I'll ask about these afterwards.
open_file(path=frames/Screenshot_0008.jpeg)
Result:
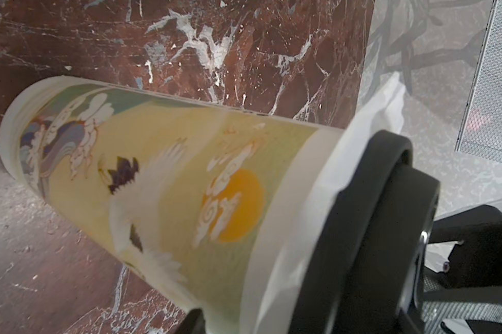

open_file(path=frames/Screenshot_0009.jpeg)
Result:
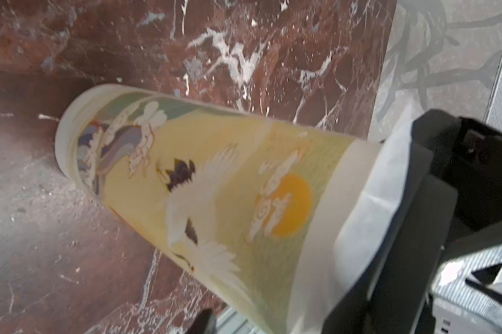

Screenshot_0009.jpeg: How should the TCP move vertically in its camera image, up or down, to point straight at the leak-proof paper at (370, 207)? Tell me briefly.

Go up to aim at the leak-proof paper at (370, 207).

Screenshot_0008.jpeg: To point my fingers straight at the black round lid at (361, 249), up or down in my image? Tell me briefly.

Go up.

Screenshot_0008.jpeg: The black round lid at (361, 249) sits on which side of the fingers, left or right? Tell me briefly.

Right!

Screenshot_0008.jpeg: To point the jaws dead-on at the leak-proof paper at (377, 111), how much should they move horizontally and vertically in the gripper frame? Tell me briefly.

I'd say 1.1 inches right and 1.8 inches up.

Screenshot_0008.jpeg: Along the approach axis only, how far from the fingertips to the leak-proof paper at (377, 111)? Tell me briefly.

Approx. 1.4 inches.

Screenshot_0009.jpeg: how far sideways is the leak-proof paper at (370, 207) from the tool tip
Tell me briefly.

Looks like 0.9 inches right.

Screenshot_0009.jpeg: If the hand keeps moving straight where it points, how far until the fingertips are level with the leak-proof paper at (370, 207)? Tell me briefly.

Estimated 0.6 inches.

